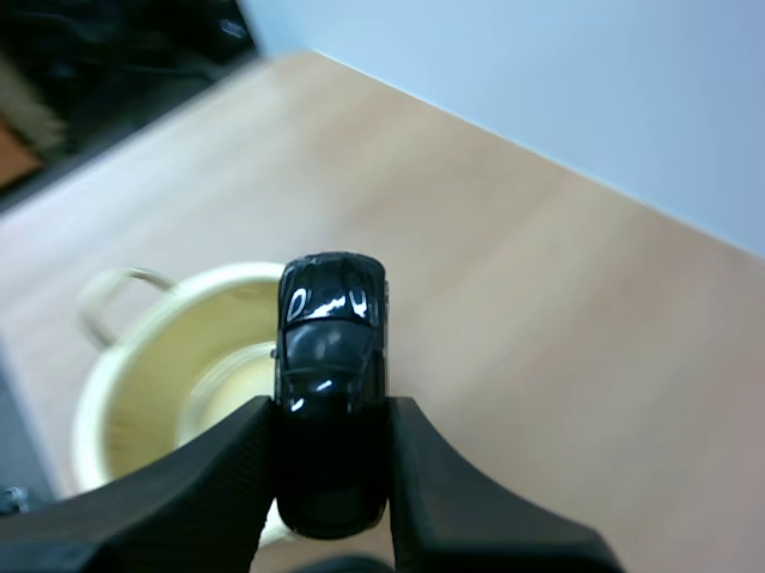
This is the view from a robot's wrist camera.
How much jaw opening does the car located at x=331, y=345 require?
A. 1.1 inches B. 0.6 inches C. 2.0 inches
A.
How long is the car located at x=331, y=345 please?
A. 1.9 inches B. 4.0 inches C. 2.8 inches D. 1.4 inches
C.
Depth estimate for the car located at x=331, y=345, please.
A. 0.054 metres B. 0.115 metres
B.
